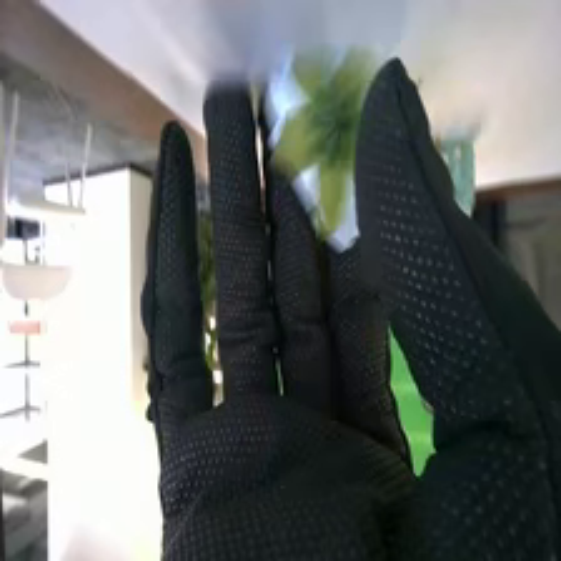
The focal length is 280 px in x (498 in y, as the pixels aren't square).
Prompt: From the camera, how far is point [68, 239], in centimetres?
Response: 307 centimetres

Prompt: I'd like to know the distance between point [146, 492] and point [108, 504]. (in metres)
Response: 0.42 metres

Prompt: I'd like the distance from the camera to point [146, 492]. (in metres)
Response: 2.97 metres

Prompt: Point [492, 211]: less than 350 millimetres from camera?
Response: no

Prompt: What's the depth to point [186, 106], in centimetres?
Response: 11 centimetres

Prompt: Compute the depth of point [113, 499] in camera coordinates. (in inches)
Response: 118 inches

